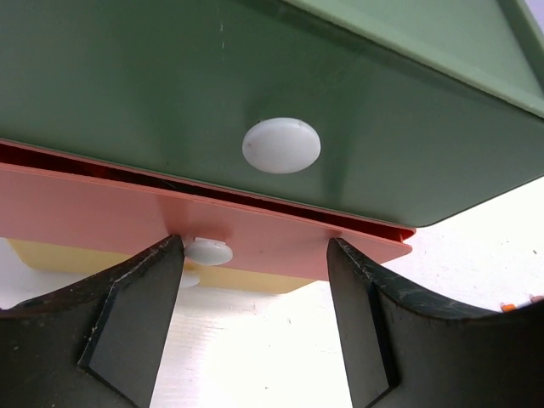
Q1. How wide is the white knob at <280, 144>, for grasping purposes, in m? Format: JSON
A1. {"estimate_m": 0.021}

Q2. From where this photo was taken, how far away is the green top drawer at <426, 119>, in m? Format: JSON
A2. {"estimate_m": 0.087}

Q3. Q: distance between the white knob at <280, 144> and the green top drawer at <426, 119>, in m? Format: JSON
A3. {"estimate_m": 0.039}

